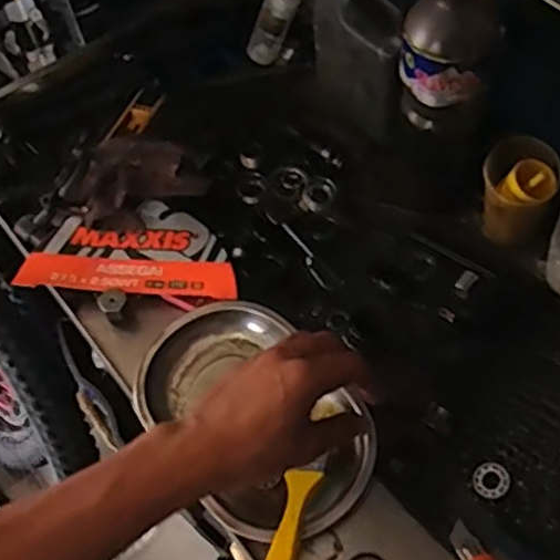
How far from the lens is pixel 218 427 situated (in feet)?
1.478

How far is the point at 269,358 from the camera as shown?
0.476m

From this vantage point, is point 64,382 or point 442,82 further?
point 64,382

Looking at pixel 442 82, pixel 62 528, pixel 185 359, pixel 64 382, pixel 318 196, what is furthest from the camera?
pixel 64 382

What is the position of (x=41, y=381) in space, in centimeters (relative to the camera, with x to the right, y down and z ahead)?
(-32.7, 13.9, 97.8)

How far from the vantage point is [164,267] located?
2.291 feet

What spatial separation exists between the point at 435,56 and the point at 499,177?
0.495 ft

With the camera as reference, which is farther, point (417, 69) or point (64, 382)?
point (64, 382)

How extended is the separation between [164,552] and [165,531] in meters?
0.038

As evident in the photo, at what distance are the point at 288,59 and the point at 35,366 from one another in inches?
20.96

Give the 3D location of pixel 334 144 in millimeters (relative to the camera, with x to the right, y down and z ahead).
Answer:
(59, -147, 770)

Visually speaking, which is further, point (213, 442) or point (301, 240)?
point (301, 240)

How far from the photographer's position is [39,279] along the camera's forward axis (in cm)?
68.8

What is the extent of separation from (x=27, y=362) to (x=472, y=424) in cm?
63.4

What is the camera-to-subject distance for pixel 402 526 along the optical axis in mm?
571

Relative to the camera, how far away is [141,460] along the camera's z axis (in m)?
0.434

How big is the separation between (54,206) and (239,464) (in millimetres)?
377

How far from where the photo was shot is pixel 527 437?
0.580m

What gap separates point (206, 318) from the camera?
660mm

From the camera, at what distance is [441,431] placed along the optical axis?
1.961ft

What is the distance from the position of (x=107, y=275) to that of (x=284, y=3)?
0.365m

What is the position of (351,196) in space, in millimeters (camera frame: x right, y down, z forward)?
(75, -88, 748)

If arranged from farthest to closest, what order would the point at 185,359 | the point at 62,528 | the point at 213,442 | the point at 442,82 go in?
the point at 185,359, the point at 442,82, the point at 213,442, the point at 62,528
